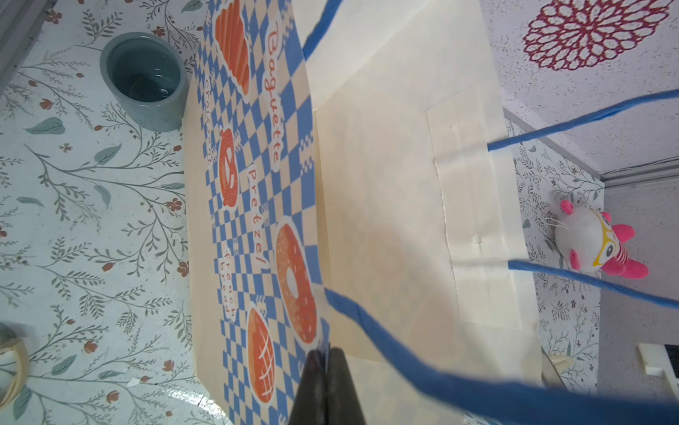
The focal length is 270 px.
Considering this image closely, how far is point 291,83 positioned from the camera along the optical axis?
0.088 m

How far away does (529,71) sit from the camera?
549 mm

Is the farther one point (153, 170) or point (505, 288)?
point (153, 170)

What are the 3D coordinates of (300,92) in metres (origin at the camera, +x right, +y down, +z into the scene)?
(-0.013, -0.036, 0.084)

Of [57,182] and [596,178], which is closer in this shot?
[57,182]

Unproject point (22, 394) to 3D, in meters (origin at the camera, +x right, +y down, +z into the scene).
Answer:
(-0.325, 0.175, 0.258)

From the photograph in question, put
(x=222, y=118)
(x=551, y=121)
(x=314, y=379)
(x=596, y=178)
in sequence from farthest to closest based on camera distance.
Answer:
(x=596, y=178) → (x=551, y=121) → (x=222, y=118) → (x=314, y=379)

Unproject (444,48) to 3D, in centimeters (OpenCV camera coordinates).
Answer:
(6.9, -10.2, 18.0)

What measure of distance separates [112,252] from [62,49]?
236mm

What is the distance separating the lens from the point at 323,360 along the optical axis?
8.2cm

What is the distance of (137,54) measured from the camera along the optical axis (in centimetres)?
28.8

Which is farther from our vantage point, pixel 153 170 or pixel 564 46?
pixel 564 46

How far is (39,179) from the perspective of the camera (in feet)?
0.924

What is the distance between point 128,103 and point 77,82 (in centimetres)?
11.5

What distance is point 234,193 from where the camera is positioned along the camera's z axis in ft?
0.499

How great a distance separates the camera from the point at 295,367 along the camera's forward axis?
0.347 feet

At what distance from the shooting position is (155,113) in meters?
0.284

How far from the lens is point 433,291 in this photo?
209mm

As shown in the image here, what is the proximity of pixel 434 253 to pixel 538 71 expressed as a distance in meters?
0.547

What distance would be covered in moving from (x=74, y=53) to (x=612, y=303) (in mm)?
1135

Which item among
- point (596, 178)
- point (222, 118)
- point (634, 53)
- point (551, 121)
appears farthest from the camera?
point (596, 178)

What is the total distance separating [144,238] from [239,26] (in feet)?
0.950

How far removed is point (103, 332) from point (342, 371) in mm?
352
